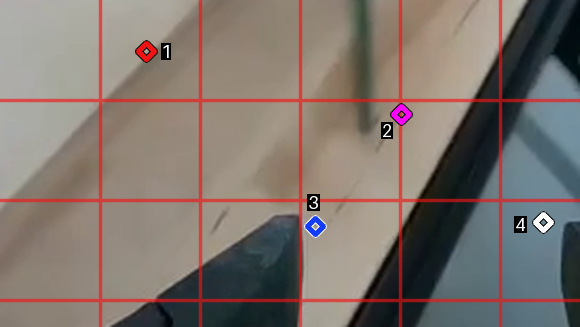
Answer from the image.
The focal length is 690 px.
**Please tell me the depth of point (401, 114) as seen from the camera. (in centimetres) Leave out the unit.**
23.2

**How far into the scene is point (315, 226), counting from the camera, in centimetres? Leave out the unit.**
20.8

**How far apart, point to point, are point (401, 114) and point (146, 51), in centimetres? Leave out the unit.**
8.8

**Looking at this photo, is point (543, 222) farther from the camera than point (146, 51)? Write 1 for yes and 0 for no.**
1

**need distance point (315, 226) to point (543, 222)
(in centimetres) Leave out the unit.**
137.4

